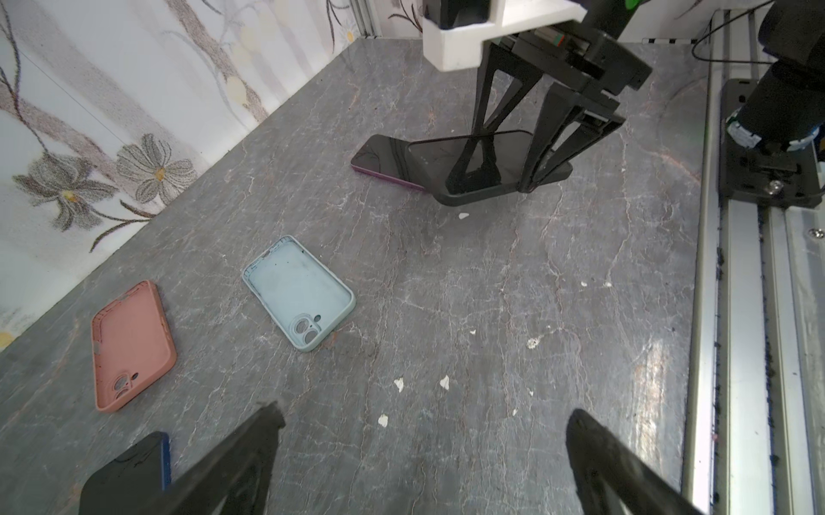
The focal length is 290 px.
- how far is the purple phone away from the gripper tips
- Around 0.378m
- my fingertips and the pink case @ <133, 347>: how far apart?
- Around 0.411m
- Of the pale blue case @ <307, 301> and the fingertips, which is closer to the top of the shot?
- The pale blue case @ <307, 301>
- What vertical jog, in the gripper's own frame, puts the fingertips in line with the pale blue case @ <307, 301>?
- Down 0.100m
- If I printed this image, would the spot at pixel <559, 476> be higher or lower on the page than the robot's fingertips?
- Lower
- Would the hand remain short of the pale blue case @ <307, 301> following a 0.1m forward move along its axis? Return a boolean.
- True
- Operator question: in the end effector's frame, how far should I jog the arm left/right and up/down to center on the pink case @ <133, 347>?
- Left 0.330m, down 0.151m
